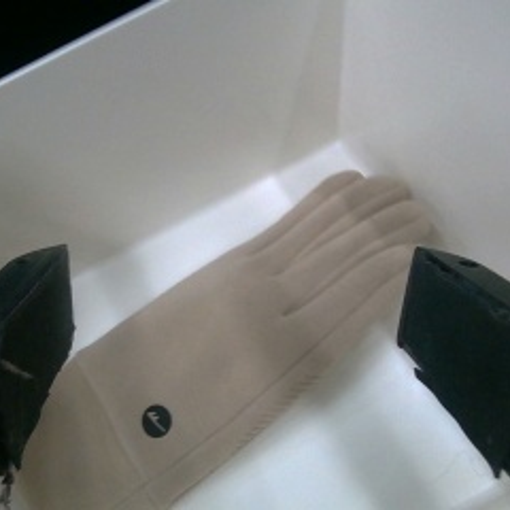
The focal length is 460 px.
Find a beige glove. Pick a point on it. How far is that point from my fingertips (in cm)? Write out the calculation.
Where the fingertips would meet: pixel (227, 281), depth ≈ 11.2 cm
Beige glove: pixel (251, 309), depth ≈ 22.1 cm
Ahead = object depth − fingertip depth = 22.1 − 11.2 = 10.9 cm
Right of the fingertips ≈ 2.0 cm
Down from the fingertips ≈ 2.0 cm
Distance = √(ahead² + right² + down²) = √(10.9² + 2.0² + 2.0²) = 11.3 cm
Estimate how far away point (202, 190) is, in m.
0.286
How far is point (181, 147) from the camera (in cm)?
25.4
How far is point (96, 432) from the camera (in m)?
0.227
